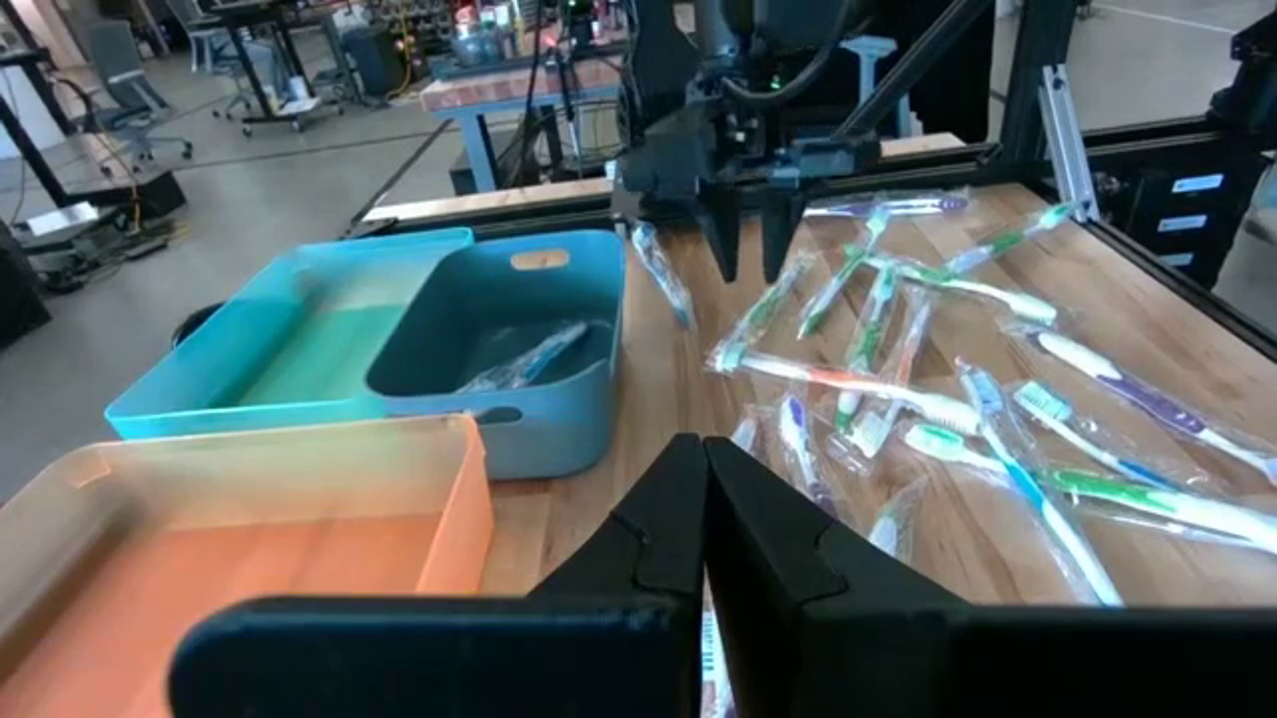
In camera terms, the target is the toothbrush at (1058, 346): what left/right, up/down and forward/back move should the dark blue bin at (511, 288) make to get there?
(a) left 15.1 inches, down 2.0 inches, back 4.1 inches
(b) right 15.1 inches, up 2.0 inches, back 4.1 inches
(c) right 15.1 inches, down 2.0 inches, back 4.1 inches
(d) left 15.1 inches, up 2.0 inches, back 4.1 inches
-> c
Considering only width, is the dark blue bin at (511, 288) narrow enough to pass between fingers opened to 4.4 inches?
(a) No
(b) Yes
-> a
